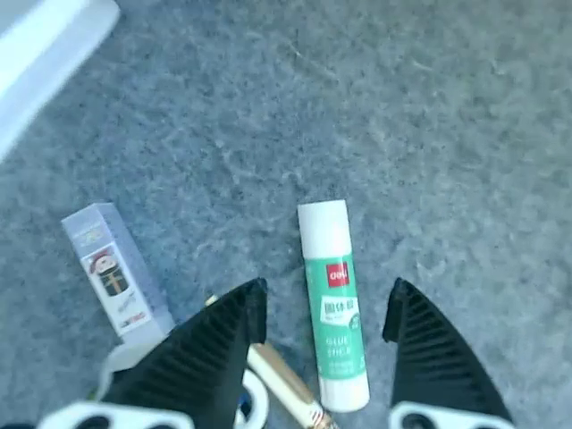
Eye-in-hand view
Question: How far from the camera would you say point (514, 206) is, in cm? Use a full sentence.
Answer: Along the camera's viewing axis, point (514, 206) is 17 centimeters out.

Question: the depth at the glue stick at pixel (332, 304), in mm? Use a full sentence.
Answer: Measured from the camera, the glue stick at pixel (332, 304) is 156 millimeters away.

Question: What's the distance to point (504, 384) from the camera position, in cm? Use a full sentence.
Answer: The camera sees point (504, 384) at a depth of 17 centimeters.

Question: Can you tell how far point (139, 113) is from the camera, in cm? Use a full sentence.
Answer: The range from the camera to point (139, 113) is 18 centimeters.

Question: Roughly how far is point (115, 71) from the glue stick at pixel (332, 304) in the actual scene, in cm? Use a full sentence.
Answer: The direct distance between point (115, 71) and the glue stick at pixel (332, 304) works out to 14 centimeters.

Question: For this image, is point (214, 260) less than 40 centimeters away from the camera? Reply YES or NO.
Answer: YES.

